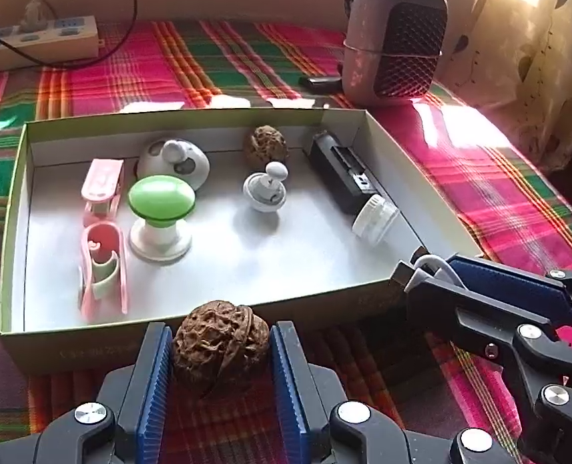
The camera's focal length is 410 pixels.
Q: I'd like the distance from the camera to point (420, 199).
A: 25.9 centimetres
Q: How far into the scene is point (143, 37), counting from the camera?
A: 41.1 centimetres
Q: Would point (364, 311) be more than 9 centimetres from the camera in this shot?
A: Yes
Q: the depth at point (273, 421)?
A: 16.1 centimetres
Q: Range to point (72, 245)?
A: 19.3 centimetres
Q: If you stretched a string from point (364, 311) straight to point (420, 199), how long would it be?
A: 9.8 centimetres
